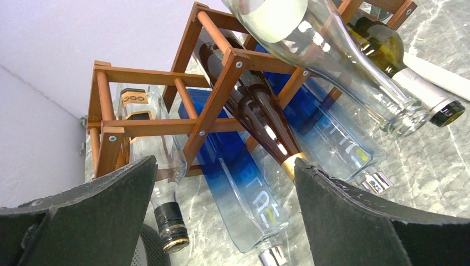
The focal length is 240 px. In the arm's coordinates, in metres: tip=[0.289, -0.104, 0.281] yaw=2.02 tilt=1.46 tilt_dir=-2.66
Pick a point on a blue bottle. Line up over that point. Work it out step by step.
Blue bottle: pixel (251, 213)
Going straight down, the gripper lands at: (270, 224)
Gap right in the picture ~ -0.021 m
Gap up in the picture ~ 0.011 m
Picture right, in the arm's axes = (cos(yaw), sin(yaw)) = (cos(2.02), sin(2.02)) = (-0.434, 0.901)
Picture up, in the arm's axes = (-sin(yaw), cos(yaw)) = (-0.901, -0.434)
Move = gap right * picture right + gap up * picture up = -0.021 * (-0.434, 0.901) + 0.011 * (-0.901, -0.434) = (-0.001, -0.024) m
New position = tip + move = (0.289, -0.104) + (-0.001, -0.024) = (0.288, -0.128) m
Length of the move = sqrt((-0.001)**2 + (-0.024)**2) = 0.024 m
Lined up already (within 0.02 m)? 0.024 >= 0.02, so no
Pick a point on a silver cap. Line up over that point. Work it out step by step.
Silver cap: pixel (270, 255)
Going straight down, the gripper lands at: (270, 224)
Gap right in the picture ~ -0.004 m
Gap up in the picture ~ -0.035 m
Picture right, in the arm's axes = (cos(yaw), sin(yaw)) = (cos(2.02), sin(2.02)) = (-0.434, 0.901)
Picture up, in the arm's axes = (-sin(yaw), cos(yaw)) = (-0.901, -0.434)
Move = gap right * picture right + gap up * picture up = -0.004 * (-0.434, 0.901) + (-0.035) * (-0.901, -0.434) = (0.033, 0.012) m
New position = tip + move = (0.289, -0.104) + (0.033, 0.012) = (0.322, -0.092) m
Length of the move = sqrt(0.033**2 + 0.012**2) = 0.035 m
Lined up already (within 0.02 m)? 0.035 >= 0.02, so no
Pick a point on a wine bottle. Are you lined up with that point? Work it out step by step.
Wine bottle: pixel (251, 105)
Going straight down, the gripper lands at: (270, 224)
Gap right in the picture ~ -0.003 m
Gap up in the picture ~ 0.129 m
Picture right, in the arm's axes = (cos(yaw), sin(yaw)) = (cos(2.02), sin(2.02)) = (-0.434, 0.901)
Picture up, in the arm's axes = (-sin(yaw), cos(yaw)) = (-0.901, -0.434)
Move = gap right * picture right + gap up * picture up = -0.003 * (-0.434, 0.901) + 0.129 * (-0.901, -0.434) = (-0.115, -0.059) m
New position = tip + move = (0.289, -0.104) + (-0.115, -0.059) = (0.174, -0.163) m
Length of the move = sqrt((-0.115)**2 + (-0.059)**2) = 0.129 m
Lined up (within 0.02 m)? 0.129 >= 0.02, so no
